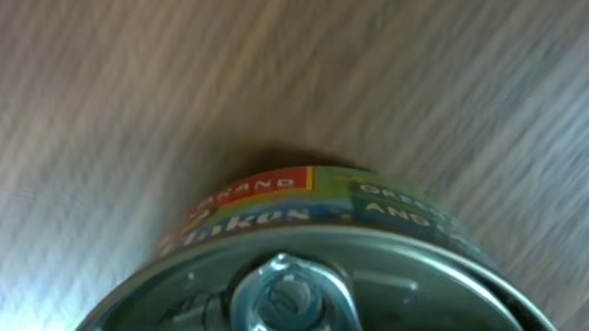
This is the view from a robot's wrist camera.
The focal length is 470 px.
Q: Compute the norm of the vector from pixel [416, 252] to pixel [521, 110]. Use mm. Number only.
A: 41
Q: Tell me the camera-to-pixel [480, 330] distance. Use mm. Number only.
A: 68
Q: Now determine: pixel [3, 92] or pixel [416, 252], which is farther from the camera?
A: pixel [3, 92]
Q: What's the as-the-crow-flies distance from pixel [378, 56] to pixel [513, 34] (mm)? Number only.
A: 25
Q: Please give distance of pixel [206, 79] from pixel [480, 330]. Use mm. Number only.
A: 63
